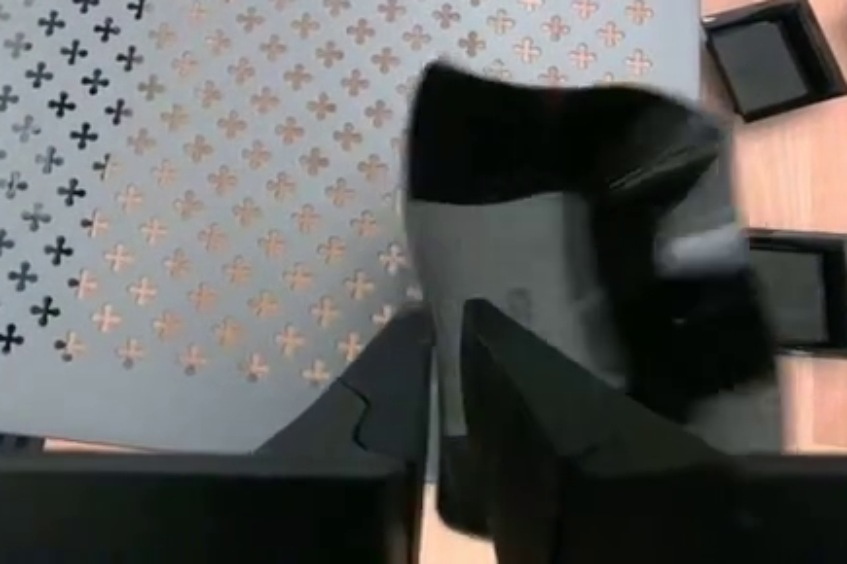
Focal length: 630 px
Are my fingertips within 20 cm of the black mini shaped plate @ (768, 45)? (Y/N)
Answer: N
